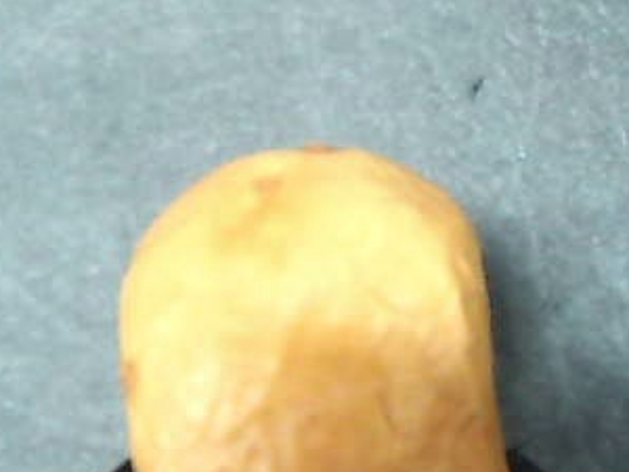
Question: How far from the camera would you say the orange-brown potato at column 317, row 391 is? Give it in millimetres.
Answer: approx. 96 millimetres

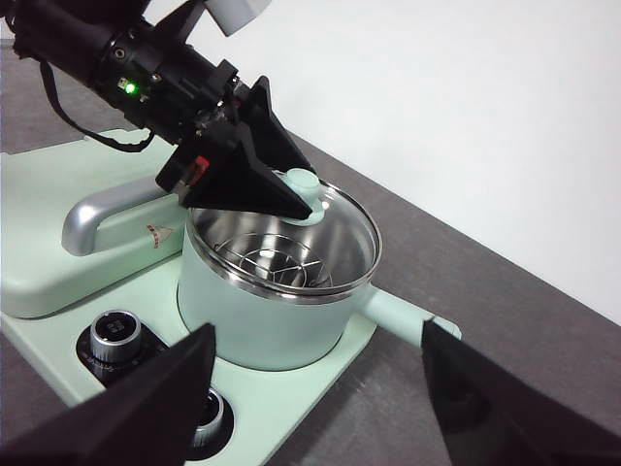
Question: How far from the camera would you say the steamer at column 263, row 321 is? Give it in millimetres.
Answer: approx. 308 millimetres

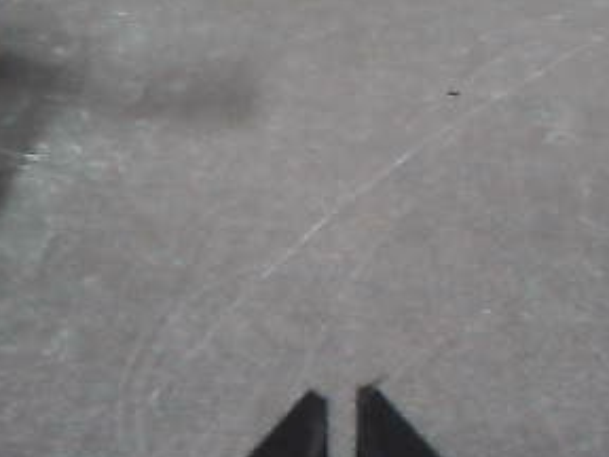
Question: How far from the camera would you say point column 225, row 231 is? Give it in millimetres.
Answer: approx. 349 millimetres

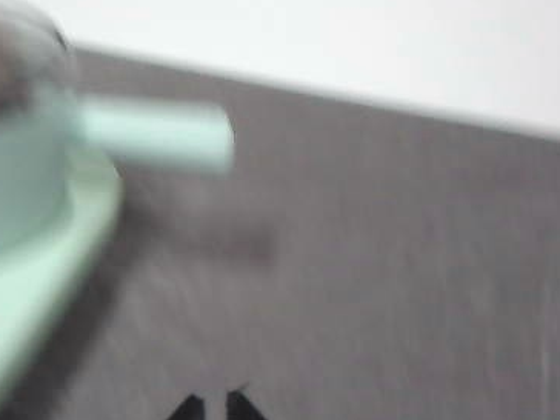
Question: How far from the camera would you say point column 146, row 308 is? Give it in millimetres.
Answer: approx. 400 millimetres

